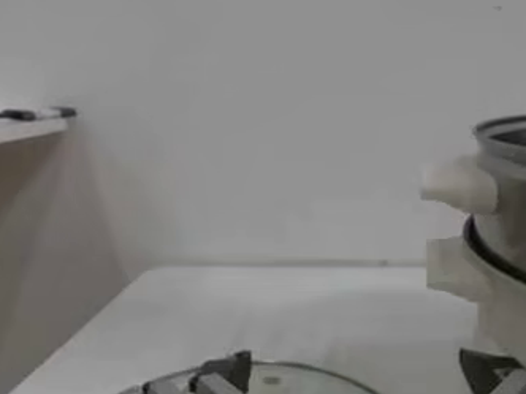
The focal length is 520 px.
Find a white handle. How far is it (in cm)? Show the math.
Position in the image: (460, 184)
Edge pixels: (423, 184), (496, 184)
Apparent size = 496 - 423 = 73 px
True size ≈ 4.3 cm
Depth = focal length · true size / apparent size = 520 · 4.3 / 73 = 30.6 cm
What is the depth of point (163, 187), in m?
0.70
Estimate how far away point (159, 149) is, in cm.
68.8
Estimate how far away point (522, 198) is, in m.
0.28
